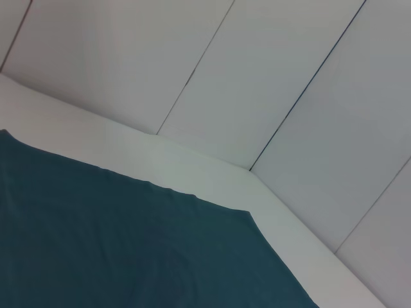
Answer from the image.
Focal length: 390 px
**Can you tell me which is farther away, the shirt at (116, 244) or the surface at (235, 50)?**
surface at (235, 50)

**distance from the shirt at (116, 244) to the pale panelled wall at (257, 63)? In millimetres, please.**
731

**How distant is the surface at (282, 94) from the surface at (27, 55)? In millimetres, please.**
710

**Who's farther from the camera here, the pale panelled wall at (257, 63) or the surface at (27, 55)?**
pale panelled wall at (257, 63)

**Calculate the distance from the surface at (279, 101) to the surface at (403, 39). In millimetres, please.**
361

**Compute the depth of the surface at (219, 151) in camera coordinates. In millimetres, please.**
1192

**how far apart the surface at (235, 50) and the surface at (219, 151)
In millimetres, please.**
312

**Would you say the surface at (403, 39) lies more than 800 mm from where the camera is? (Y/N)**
Y

